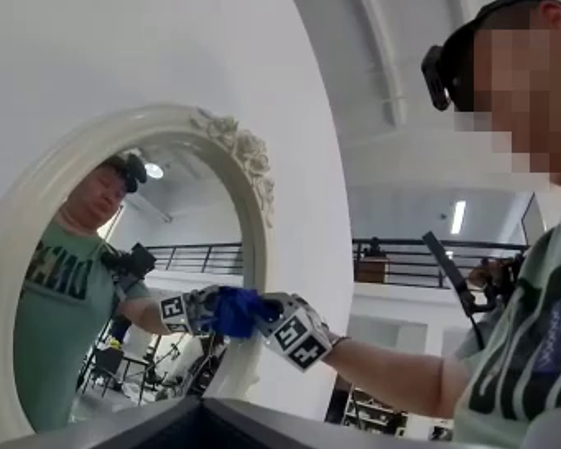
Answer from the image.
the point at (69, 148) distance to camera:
0.200 meters
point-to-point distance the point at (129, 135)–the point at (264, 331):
0.416 meters
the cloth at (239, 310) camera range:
0.494 meters
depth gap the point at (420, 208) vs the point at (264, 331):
5.119 meters
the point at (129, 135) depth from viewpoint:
0.267 meters
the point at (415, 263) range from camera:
4.319 meters
